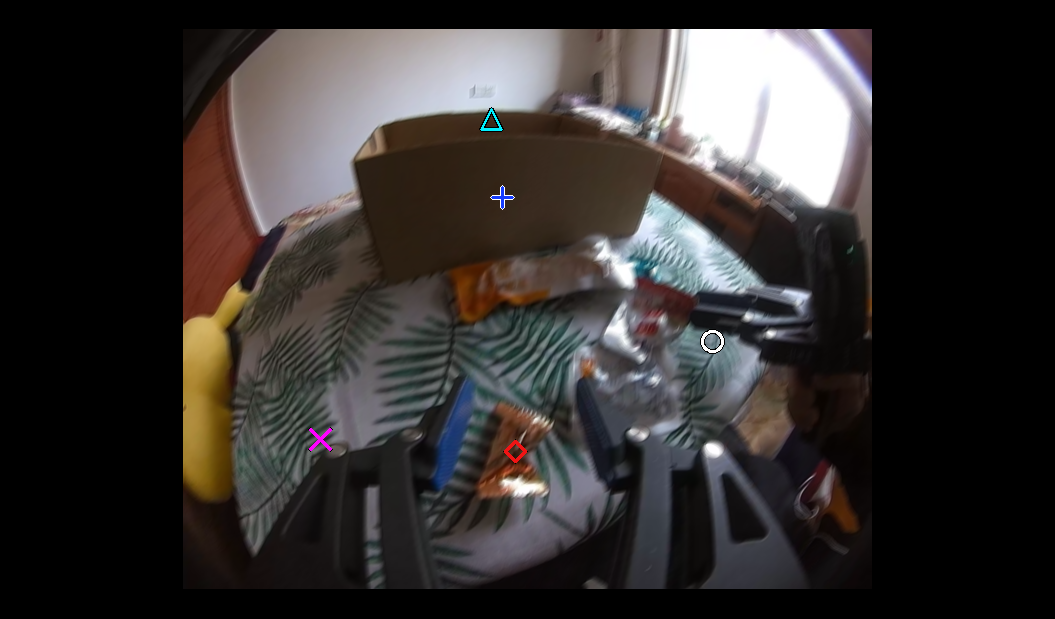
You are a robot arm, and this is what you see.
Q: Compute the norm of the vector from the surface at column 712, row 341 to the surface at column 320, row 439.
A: around 13.3 inches
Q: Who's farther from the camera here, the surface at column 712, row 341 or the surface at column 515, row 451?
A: the surface at column 712, row 341
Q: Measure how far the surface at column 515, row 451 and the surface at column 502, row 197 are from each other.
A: around 7.4 inches
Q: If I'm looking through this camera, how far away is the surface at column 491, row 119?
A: around 12.9 inches
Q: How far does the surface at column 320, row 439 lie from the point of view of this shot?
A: around 4.9 inches
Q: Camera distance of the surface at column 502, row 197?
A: around 8.1 inches
